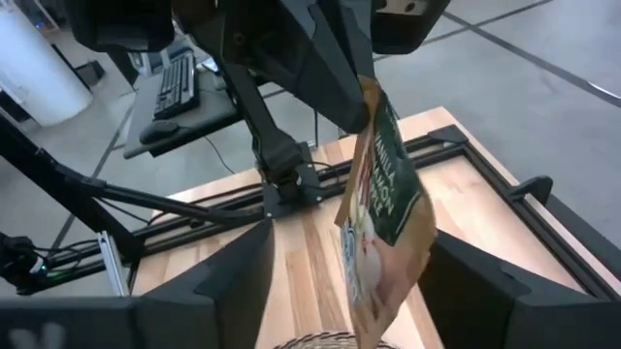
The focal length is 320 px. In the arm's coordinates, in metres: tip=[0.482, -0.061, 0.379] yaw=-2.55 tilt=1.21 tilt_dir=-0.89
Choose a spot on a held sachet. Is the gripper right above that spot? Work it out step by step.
Held sachet: pixel (383, 207)
Spot straight below the gripper: (344, 241)
Offset right in the image: about 0.014 m
Offset up in the image: about -0.006 m (measured in the arm's xy plane; from this camera angle, the point appears above the landing spot)
Image right, in the arm's axes = (cos(yaw), sin(yaw)) = (cos(-2.55), sin(-2.55)) = (-0.830, -0.558)
Image up, in the arm's axes = (-sin(yaw), cos(yaw)) = (0.558, -0.830)
Move = offset right * image right + offset up * image up = 0.014 * (-0.830, -0.558) + (-0.006) * (0.558, -0.830) = (-0.015, -0.003) m
New position = tip + move = (0.482, -0.061) + (-0.015, -0.003) = (0.467, -0.064) m
Length of the move = sqrt((-0.015)^2 + (-0.003)^2) = 0.015 m
Lined up (within 0.02 m)? 0.015 < 0.02, so yes
